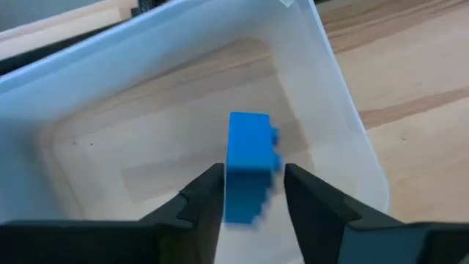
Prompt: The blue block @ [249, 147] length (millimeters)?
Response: 54

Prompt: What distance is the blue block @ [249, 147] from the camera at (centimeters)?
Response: 10.4

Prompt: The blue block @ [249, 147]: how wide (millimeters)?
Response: 21

